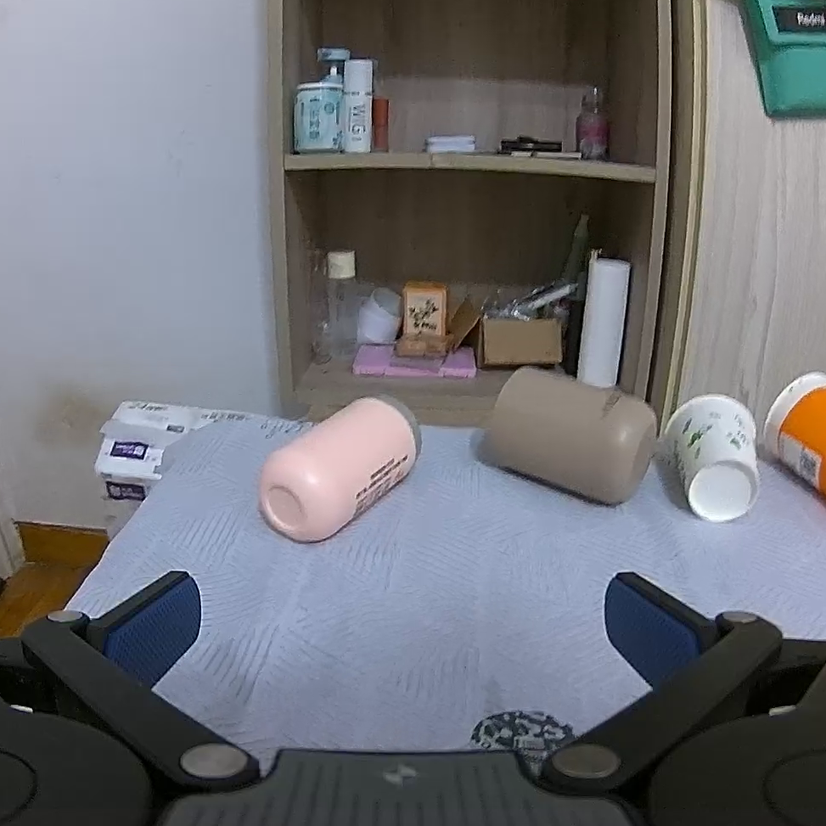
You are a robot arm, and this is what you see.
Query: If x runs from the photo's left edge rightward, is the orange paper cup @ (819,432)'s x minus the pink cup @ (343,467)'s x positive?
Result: yes
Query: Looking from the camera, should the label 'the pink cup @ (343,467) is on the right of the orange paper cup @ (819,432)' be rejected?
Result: yes
